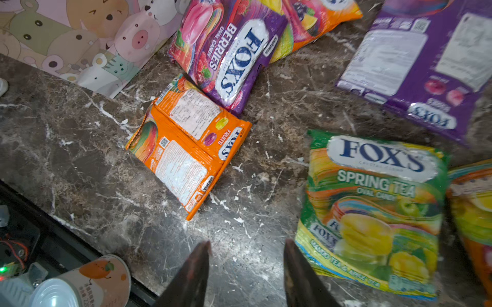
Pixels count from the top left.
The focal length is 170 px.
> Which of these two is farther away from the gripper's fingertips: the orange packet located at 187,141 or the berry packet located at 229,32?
berry packet
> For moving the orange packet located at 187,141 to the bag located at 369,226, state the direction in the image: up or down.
down
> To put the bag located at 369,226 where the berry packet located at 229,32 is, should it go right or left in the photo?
left
